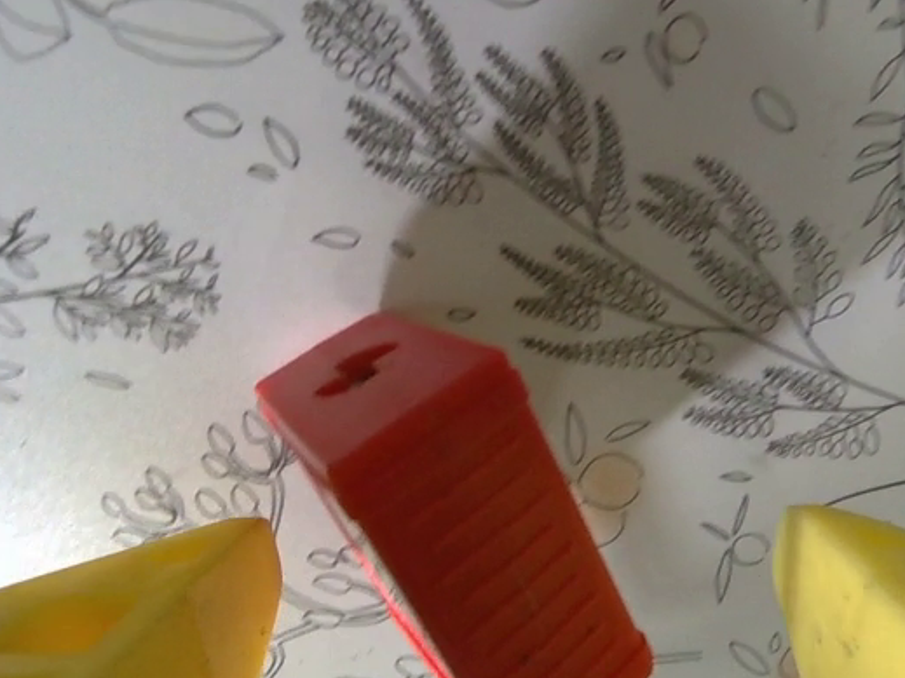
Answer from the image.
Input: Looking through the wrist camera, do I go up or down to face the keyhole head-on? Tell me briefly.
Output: Seen from the hand camera, aiming at the keyhole calls for a shift up.
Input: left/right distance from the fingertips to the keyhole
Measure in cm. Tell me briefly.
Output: Laterally, the keyhole lies away from the gripper tips by 2.2 cm to the left.
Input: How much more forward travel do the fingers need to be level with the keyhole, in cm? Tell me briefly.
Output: Measured along the approach axis, the fingertips are short of the keyhole by 0.6 cm.
